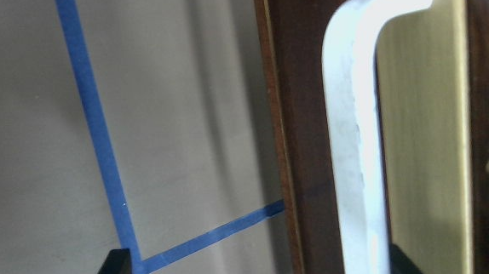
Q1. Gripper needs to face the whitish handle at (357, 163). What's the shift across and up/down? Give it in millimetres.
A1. right 33, then up 45

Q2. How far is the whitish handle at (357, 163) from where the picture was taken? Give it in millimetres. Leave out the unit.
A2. 128

